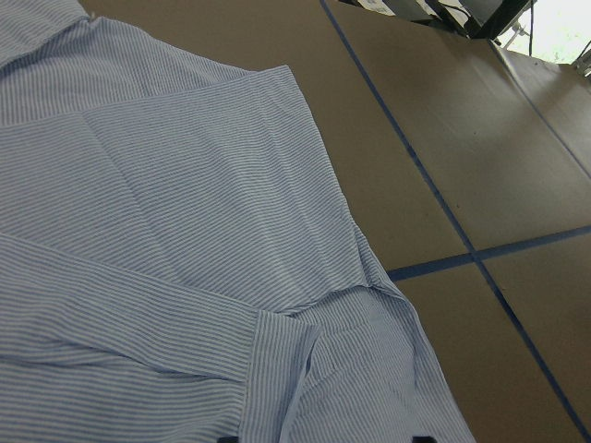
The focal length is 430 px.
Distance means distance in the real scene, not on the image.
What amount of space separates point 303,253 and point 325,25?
1.161ft

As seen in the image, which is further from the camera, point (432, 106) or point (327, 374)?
point (432, 106)

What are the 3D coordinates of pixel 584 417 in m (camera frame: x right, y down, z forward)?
(0.243, 0.164, 0.360)

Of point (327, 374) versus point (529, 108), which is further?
point (529, 108)

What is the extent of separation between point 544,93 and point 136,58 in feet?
2.497

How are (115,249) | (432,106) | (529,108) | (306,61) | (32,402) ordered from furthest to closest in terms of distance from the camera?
1. (529,108)
2. (432,106)
3. (306,61)
4. (115,249)
5. (32,402)

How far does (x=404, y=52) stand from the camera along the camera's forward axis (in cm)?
60.3

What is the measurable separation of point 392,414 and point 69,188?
9.51 inches

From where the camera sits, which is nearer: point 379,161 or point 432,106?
point 379,161

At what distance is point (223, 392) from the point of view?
0.714ft

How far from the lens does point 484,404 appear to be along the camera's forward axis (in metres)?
0.316

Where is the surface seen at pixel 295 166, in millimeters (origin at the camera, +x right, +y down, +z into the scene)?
(0, -48, 359)

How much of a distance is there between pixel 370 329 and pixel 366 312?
1.3cm

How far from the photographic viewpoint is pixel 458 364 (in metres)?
0.326

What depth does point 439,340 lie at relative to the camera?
0.331m

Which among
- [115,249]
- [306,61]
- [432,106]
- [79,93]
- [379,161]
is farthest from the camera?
[432,106]

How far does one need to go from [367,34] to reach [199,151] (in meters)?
0.369

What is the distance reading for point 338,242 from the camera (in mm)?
325

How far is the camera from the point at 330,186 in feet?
1.180

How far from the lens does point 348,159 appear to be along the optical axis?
0.405m

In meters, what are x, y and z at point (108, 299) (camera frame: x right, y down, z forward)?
(-0.097, 0.039, 0.222)

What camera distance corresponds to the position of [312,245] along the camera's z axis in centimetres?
31.3

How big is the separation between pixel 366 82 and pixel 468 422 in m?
0.368
